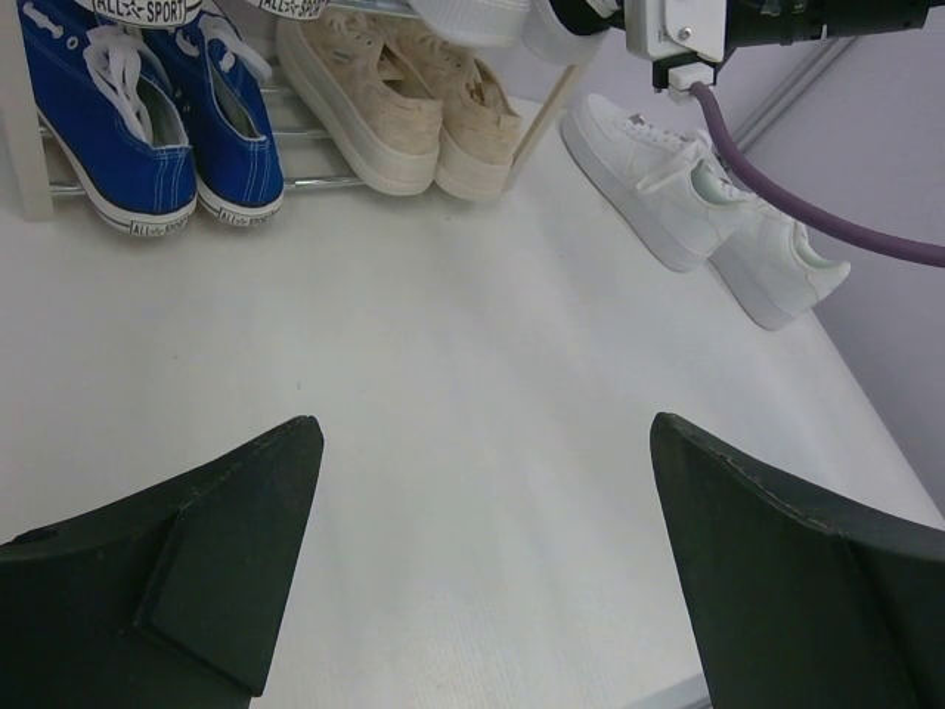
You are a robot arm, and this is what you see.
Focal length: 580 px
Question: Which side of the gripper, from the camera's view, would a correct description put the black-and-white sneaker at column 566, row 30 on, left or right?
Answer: Right.

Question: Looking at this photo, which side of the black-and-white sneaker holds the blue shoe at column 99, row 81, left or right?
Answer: Left.

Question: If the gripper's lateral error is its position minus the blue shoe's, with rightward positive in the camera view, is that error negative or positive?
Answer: Positive.

